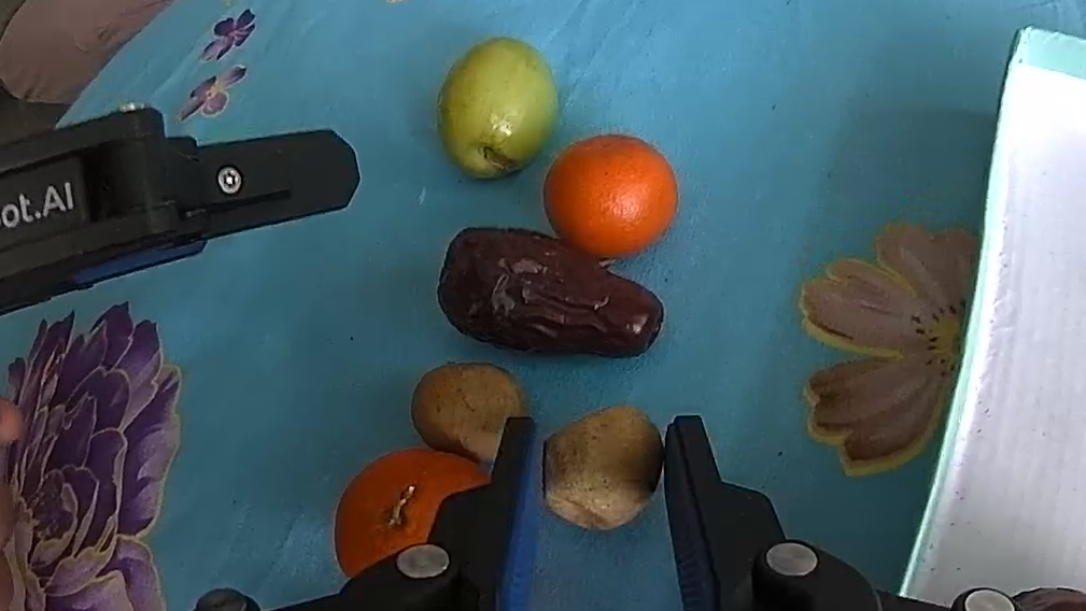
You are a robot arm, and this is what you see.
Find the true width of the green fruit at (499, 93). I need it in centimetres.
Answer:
4.3
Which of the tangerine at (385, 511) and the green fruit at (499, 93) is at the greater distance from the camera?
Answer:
green fruit
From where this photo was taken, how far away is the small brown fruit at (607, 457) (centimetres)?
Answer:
12.2
